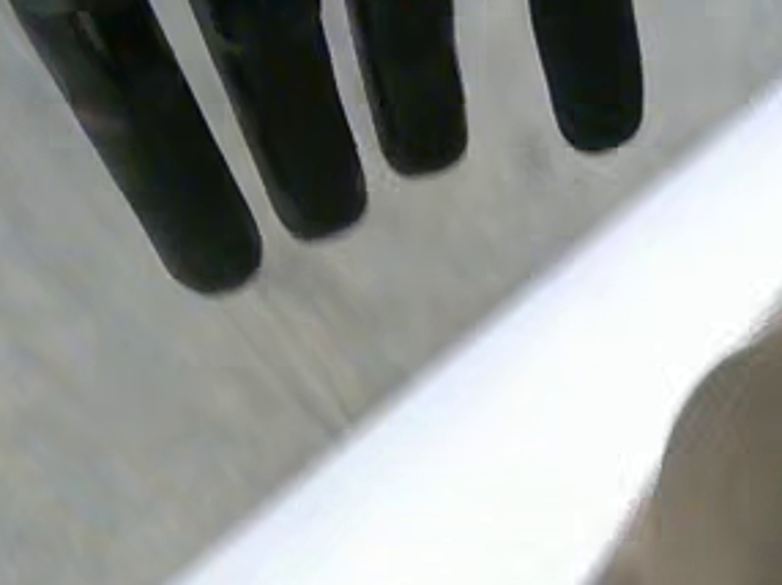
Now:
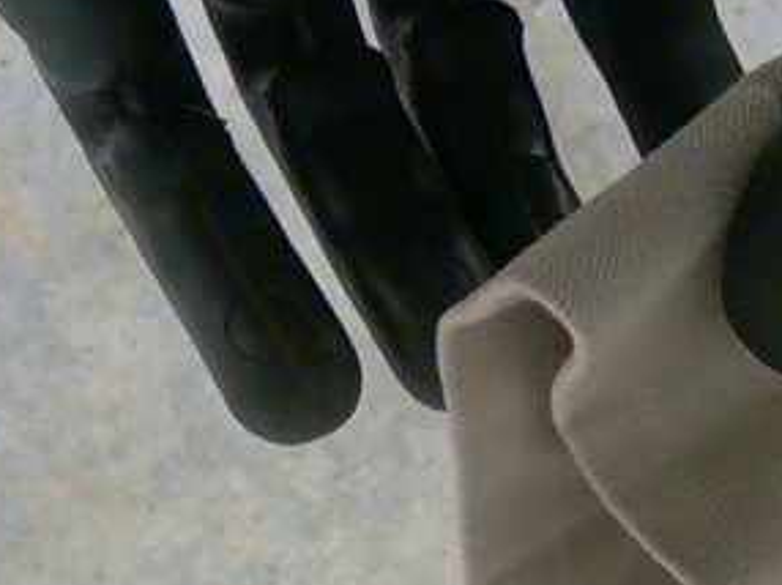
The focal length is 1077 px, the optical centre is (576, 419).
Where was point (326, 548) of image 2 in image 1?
out of view
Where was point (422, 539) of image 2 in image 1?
out of view
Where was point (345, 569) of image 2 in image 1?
out of view
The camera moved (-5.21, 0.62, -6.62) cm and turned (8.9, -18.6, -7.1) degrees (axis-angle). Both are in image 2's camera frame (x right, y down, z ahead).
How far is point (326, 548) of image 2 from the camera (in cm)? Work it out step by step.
Same point in image 1: out of view, so can't triangulate
Depth: about 68.7 cm
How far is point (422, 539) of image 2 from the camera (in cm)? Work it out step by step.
Same point in image 1: out of view, so can't triangulate
Depth: about 69.9 cm
